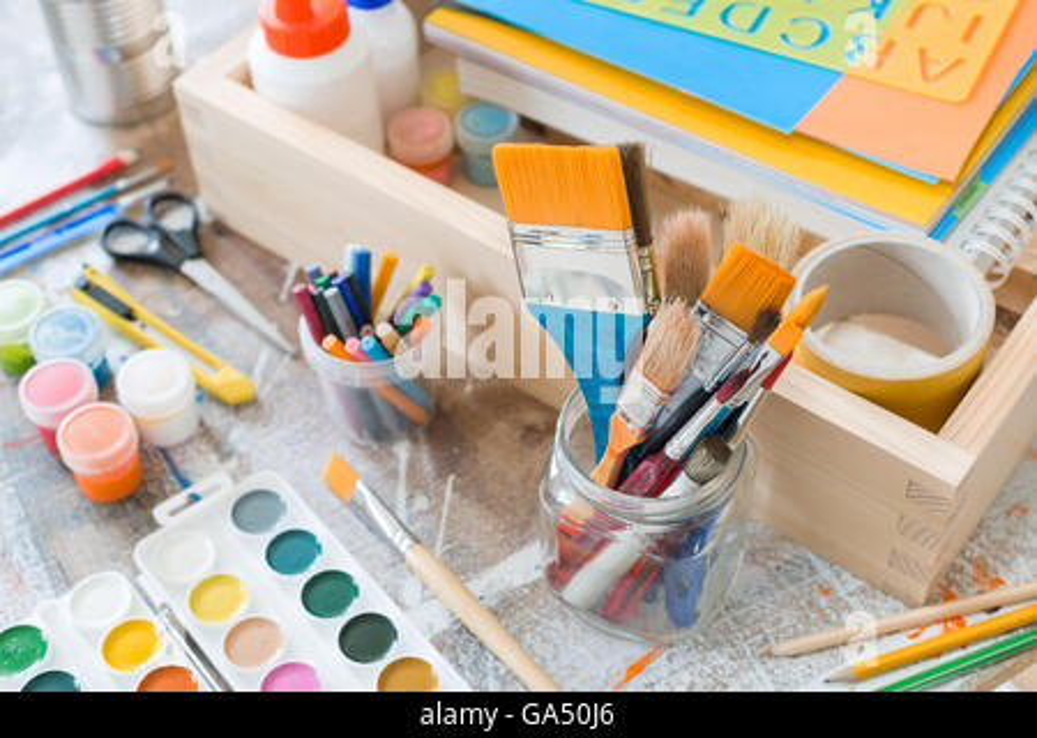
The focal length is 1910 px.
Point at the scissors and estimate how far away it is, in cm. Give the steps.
Location: (183, 254)
Edge pixels: (123, 217), (293, 347)
Size in the image = √((293 − 123)² + (347 − 217)²) = 214 px
Real size ≈ 11.8 cm
Depth = focal length × real size / size in the image = 1910 × 11.8 / 214 = 105.3 cm
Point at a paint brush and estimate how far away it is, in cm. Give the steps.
Location: (577, 261)
Edge pixels: (549, 146), (607, 446)
Size in the image = √((607 − 549)² + (446 − 146)²) = 306 px
Real size ≈ 12.9 cm
Depth = focal length × real size / size in the image = 1910 × 12.9 / 306 = 80.5 cm
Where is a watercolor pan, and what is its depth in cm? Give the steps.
Location: (279, 596)
Edge pixels: (155, 517), (466, 690)
Size in the image = √((466 − 155)² + (690 − 517)²) = 356 px
Real size ≈ 16.8 cm
Depth = focal length × real size / size in the image = 1910 × 16.8 / 356 = 90.1 cm
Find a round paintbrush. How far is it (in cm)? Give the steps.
Location: (648, 383)
Edge pixels: (602, 485), (685, 303)
Size in the image = √((685 − 602)² + (485 − 303)²) = 200 px
Real size ≈ 8.2 cm
Depth = focal length × real size / size in the image = 1910 × 8.2 / 200 = 78.3 cm
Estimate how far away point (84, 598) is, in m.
0.901
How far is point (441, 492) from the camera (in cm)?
94.5
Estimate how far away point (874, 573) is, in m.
0.895
